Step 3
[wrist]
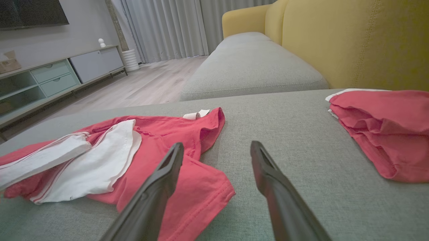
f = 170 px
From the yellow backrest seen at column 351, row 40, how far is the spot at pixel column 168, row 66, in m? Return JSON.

{"result_m": 2.96}

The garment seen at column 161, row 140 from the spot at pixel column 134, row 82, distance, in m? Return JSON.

{"result_m": 2.46}

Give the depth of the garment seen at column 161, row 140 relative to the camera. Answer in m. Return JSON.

{"result_m": 0.22}

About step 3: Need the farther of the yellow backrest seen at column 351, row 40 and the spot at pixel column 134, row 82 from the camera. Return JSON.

{"result": "spot at pixel column 134, row 82"}

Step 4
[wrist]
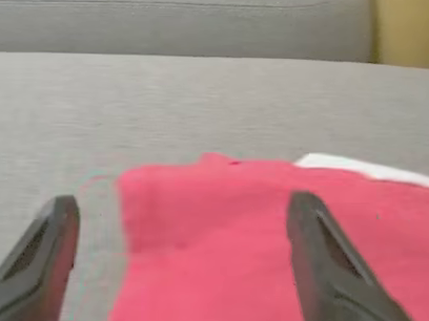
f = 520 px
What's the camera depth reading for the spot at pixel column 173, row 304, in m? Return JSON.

{"result_m": 0.20}

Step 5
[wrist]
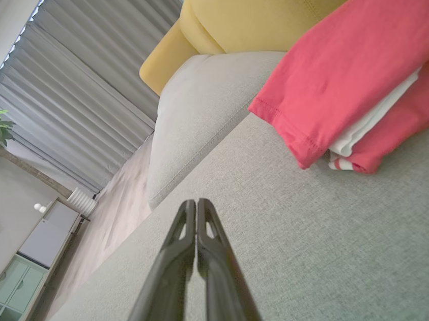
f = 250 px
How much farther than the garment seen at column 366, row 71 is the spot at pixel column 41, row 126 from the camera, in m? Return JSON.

{"result_m": 3.31}

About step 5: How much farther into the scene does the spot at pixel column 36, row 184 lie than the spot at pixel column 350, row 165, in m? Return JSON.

{"result_m": 2.96}

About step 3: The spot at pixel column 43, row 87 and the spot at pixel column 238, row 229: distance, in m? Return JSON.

{"result_m": 2.36}

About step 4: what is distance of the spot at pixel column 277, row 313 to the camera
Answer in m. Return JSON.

{"result_m": 0.18}

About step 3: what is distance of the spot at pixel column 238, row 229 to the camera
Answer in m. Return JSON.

{"result_m": 0.15}

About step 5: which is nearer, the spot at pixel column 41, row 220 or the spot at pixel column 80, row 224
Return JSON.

{"result": "spot at pixel column 41, row 220"}

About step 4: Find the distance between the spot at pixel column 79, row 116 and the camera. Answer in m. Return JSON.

{"result_m": 0.32}

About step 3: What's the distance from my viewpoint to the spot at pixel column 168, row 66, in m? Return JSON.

{"result_m": 2.98}

